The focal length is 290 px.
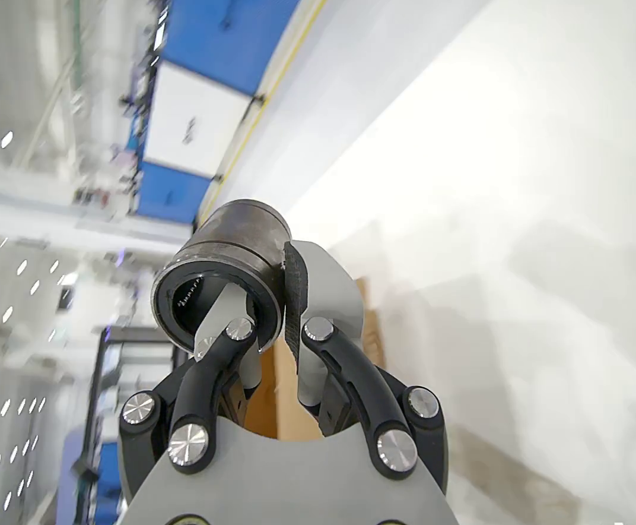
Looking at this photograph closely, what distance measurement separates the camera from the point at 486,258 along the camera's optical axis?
0.299 meters

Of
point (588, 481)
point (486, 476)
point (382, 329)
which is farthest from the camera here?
point (382, 329)

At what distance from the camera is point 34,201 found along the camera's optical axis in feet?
11.523

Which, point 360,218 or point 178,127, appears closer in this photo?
point 360,218

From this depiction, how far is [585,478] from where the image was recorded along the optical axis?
0.699 ft

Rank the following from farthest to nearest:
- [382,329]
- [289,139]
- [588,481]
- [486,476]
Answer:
[289,139], [382,329], [486,476], [588,481]

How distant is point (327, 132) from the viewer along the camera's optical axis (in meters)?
1.950

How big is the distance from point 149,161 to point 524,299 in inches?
165.00

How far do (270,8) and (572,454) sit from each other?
307.8cm

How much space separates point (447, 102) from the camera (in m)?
0.351

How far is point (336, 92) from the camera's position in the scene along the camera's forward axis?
6.213 ft

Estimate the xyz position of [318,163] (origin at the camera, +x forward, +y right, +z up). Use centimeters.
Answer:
(200.6, -2.0, 71.3)

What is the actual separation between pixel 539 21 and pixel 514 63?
46mm

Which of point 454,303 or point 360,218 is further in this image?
point 360,218

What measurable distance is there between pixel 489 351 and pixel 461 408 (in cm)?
6.9

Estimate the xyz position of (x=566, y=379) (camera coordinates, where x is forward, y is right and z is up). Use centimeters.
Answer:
(23.3, 20.3, -9.6)

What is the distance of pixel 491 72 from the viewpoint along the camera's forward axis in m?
0.307

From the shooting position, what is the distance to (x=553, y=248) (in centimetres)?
25.2

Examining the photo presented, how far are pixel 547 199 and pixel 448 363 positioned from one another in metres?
0.192

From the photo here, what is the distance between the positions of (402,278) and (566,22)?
12.41 inches

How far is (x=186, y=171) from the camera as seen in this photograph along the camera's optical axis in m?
3.705

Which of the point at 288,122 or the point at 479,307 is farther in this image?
the point at 288,122

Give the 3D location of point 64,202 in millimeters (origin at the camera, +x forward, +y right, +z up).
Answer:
(3720, -3589, 838)
